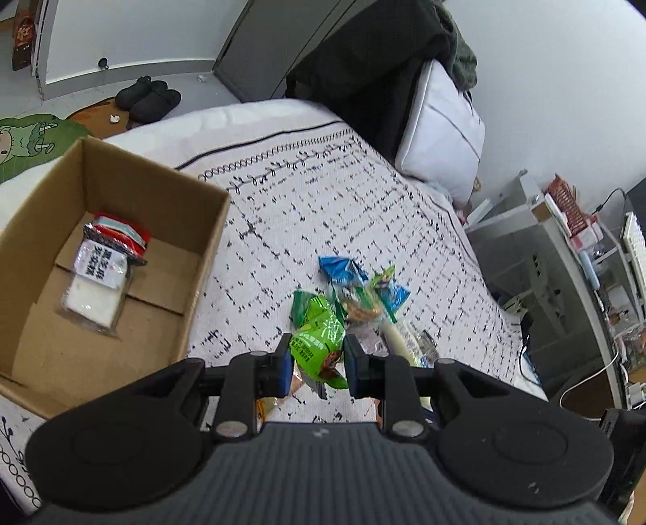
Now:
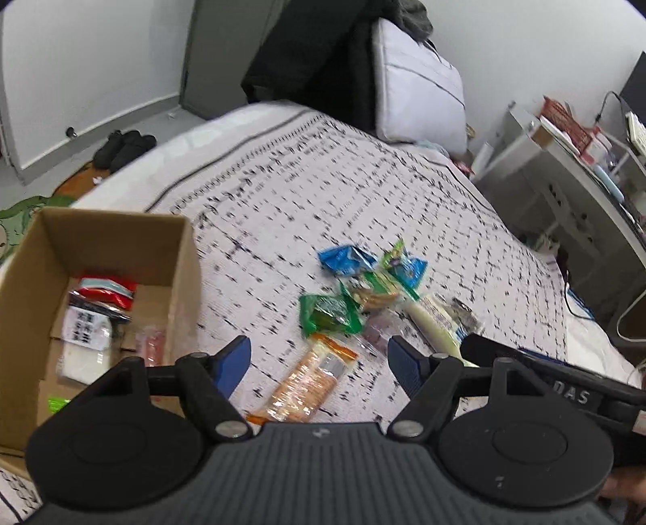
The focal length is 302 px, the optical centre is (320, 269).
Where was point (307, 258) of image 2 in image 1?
[309, 259]
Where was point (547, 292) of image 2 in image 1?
[505, 349]
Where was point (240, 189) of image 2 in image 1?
[264, 177]
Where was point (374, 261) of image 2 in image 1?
[365, 279]
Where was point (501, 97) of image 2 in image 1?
[515, 162]
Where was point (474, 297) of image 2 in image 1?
[441, 334]
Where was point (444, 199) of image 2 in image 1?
[437, 241]
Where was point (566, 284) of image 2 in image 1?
[524, 347]
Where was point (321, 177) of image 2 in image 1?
[337, 188]
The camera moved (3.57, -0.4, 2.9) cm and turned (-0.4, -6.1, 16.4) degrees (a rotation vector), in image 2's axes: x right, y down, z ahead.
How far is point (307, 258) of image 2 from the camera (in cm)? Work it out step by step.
Match in image 1: (309, 259)
Lens distortion: small
Without the rotation = (309, 259) rotated by (0.4, 6.1, -16.4) degrees = (338, 256)
Disparity in x = 338 - 307 = 31 px
Pixels from centre = 338 - 320 = 18 px
Depth = (focal length · move right - pixels from centre · move ahead) / disparity = (302 · 3.57 - 18 · 2.9) / 31 = (1078.14 - 52.2) / 31 = 1025.94 / 31 = 33.1 cm
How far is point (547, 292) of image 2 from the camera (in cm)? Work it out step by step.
Match in image 1: (505, 349)
Lens distortion: too large to triangulate
Estimated depth ≈ 45.1 cm
